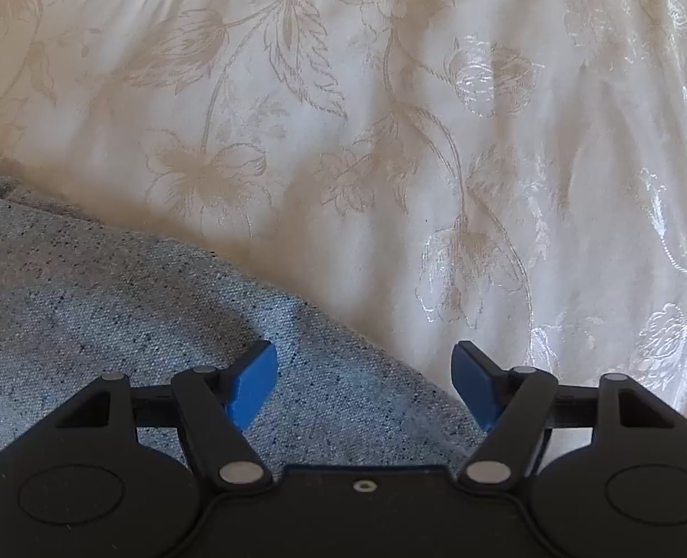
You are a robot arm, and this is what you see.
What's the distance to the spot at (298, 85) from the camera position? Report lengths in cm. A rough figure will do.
I'd estimate 19 cm.
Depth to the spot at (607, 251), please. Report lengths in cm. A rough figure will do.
22 cm.
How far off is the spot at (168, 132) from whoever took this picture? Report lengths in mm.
Approximately 179 mm.
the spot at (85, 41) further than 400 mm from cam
nope
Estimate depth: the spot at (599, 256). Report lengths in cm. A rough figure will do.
21 cm or so.
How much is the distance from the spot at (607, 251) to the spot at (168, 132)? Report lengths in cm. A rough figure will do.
The distance is about 25 cm.
